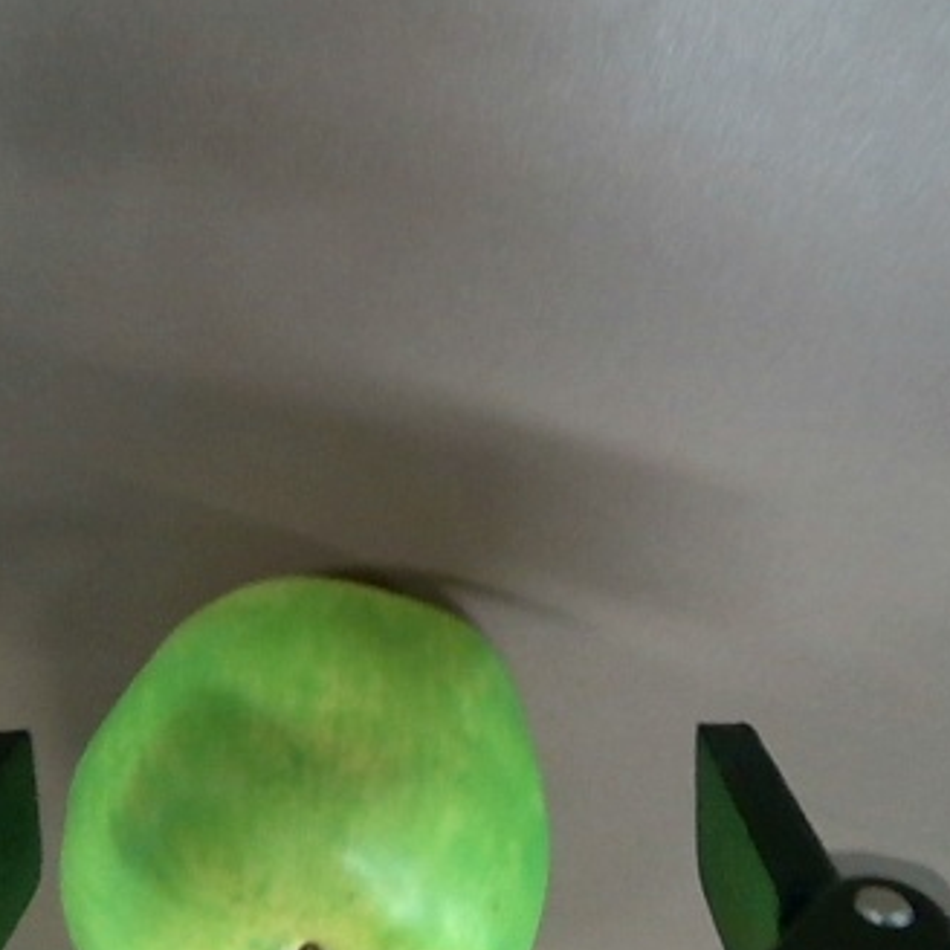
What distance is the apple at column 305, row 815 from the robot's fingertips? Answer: 14 mm.
